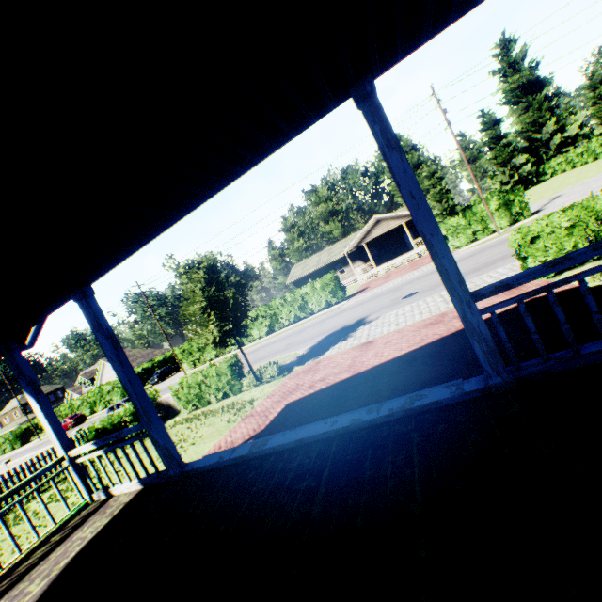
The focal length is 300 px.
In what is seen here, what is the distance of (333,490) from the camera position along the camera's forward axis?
9.77 ft

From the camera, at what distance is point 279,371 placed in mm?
13891

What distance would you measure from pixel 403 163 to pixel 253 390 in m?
12.3

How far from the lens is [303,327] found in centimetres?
2616

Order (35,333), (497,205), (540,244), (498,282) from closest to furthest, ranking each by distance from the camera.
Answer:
(498,282)
(35,333)
(540,244)
(497,205)

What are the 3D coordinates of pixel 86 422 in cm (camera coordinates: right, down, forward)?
(-2780, 1576, 3894)

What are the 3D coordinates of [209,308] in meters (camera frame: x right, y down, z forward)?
(-3.89, 0.30, 12.76)

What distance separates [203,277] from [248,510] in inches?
422

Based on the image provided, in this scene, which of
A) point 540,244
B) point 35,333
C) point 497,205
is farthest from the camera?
point 497,205

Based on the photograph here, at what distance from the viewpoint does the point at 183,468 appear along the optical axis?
5039mm

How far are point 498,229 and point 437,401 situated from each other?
23.8m

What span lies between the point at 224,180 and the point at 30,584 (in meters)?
5.94

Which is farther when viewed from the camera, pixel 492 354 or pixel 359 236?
pixel 359 236

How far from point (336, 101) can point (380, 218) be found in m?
34.5

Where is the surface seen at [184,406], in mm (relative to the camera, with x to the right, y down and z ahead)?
(-6175, 5625, 16000)

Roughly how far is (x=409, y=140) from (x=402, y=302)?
230 feet

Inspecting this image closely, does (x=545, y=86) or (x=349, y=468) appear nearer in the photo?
(x=349, y=468)

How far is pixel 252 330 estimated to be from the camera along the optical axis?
32844mm

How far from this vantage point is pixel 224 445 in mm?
7965

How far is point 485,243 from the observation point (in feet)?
71.5

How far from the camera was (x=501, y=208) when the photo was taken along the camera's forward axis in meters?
23.8

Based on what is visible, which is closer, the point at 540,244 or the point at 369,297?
the point at 540,244
